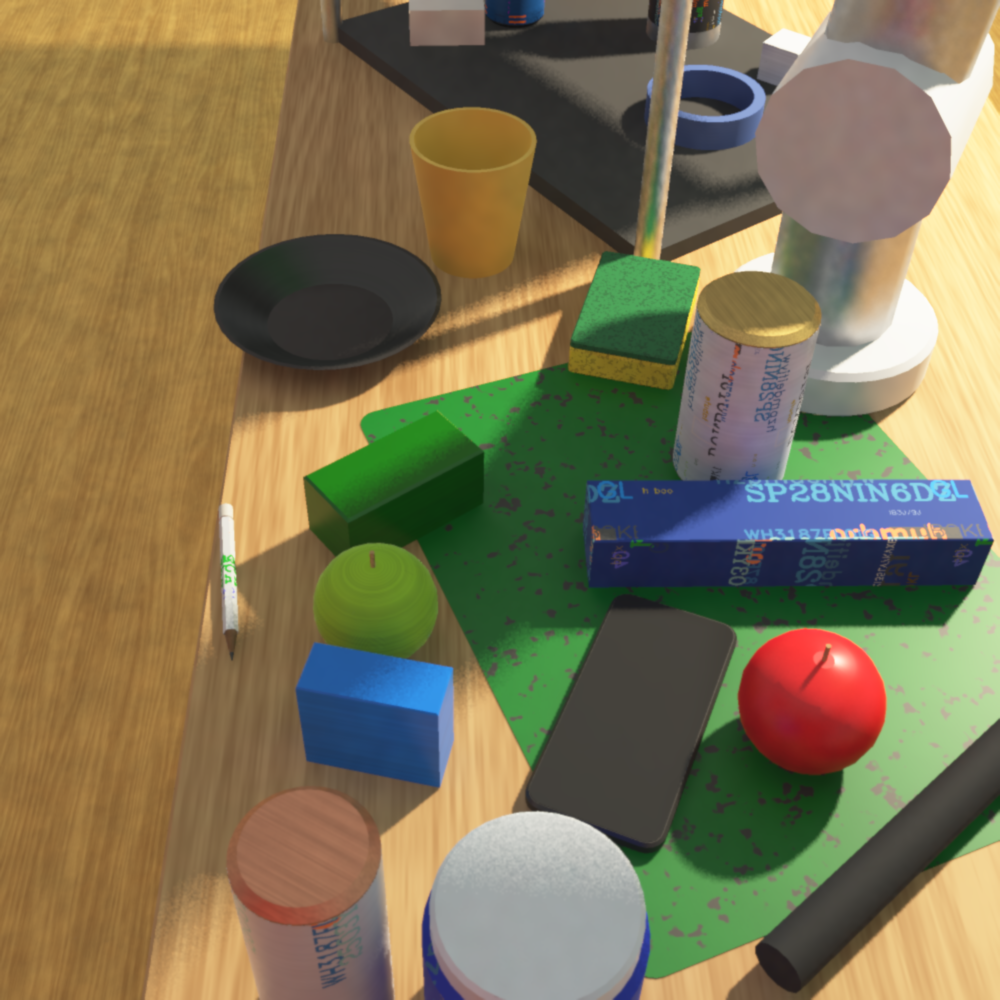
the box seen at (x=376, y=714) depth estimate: 22.9 inches
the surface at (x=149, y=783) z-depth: 57.9 inches
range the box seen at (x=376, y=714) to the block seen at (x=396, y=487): 6.0 inches
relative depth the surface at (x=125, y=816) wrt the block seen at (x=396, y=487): 29.4 inches
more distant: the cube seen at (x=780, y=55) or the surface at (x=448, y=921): the cube seen at (x=780, y=55)
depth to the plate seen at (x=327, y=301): 34.5 inches
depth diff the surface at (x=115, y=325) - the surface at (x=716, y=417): 53.3 inches
